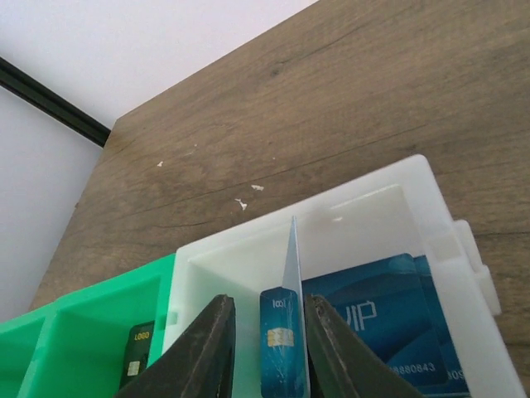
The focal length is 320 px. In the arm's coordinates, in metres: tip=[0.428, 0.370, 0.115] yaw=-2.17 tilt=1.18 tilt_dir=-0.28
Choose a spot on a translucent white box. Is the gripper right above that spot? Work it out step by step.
Translucent white box: at (389, 177)
Where the gripper would land: (385, 363)
Gap right in the picture ~ 0.040 m
Gap up in the picture ~ 0.044 m
Picture right, in the arm's axes = (cos(yaw), sin(yaw)) = (cos(-2.17), sin(-2.17)) = (-0.564, -0.826)
Picture up, in the arm's axes = (-sin(yaw), cos(yaw)) = (0.826, -0.564)
Move = gap right * picture right + gap up * picture up = 0.040 * (-0.564, -0.826) + 0.044 * (0.826, -0.564) = (0.014, -0.058) m
New position = tip + move = (0.428, 0.370) + (0.014, -0.058) = (0.442, 0.312) m
Distance to move = sqrt(0.014**2 + (-0.058)**2) = 0.060 m
Lined up (within 0.02 m)? 0.060 >= 0.02, so no
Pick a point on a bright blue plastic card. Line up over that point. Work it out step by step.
Bright blue plastic card: at (277, 340)
Where the gripper would land: (385, 363)
Gap right in the picture ~ -0.039 m
Gap up in the picture ~ 0.009 m
Picture right, in the arm's axes = (cos(yaw), sin(yaw)) = (cos(-2.17), sin(-2.17)) = (-0.564, -0.826)
Picture up, in the arm's axes = (-sin(yaw), cos(yaw)) = (0.826, -0.564)
Move = gap right * picture right + gap up * picture up = -0.039 * (-0.564, -0.826) + 0.009 * (0.826, -0.564) = (0.029, 0.027) m
New position = tip + move = (0.428, 0.370) + (0.029, 0.027) = (0.457, 0.397) m
Distance to move = sqrt(0.029**2 + 0.027**2) = 0.040 m
Already lined up (within 0.02 m)? 0.040 >= 0.02, so no
